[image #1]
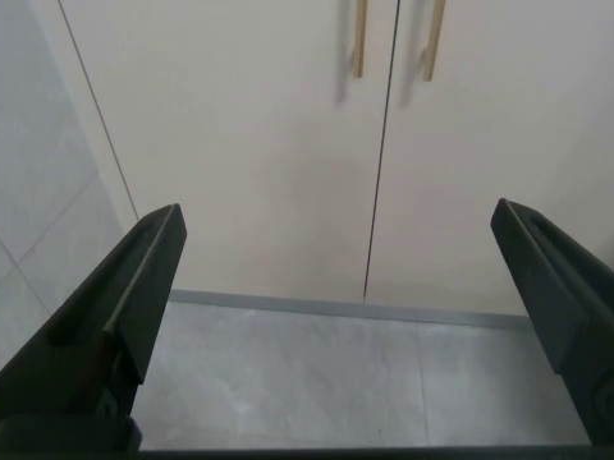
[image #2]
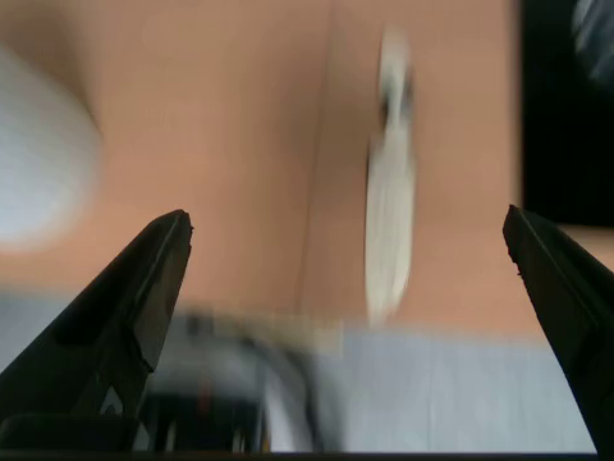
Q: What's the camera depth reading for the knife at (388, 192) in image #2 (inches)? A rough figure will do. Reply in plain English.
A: Roughly 16 in from the viewpoint.
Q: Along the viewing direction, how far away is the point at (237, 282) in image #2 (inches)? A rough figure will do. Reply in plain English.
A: It's 16 in away.
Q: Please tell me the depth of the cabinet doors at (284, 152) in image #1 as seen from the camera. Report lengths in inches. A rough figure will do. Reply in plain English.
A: I'd say 25 in.
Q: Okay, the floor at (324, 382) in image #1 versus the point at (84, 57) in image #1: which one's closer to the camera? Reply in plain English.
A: Closer: the point at (84, 57) in image #1
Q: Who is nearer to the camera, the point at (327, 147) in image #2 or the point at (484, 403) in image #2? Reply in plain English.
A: the point at (327, 147) in image #2
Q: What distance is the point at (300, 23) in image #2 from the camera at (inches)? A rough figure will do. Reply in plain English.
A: That's 19 in.
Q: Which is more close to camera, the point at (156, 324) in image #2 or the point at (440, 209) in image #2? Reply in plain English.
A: The point at (156, 324) in image #2, it seems.
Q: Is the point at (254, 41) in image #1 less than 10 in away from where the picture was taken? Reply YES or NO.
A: NO
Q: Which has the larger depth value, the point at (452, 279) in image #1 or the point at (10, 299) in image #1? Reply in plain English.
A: The point at (452, 279) in image #1.
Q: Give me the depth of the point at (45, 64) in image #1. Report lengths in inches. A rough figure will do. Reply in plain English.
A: 21 in or so.
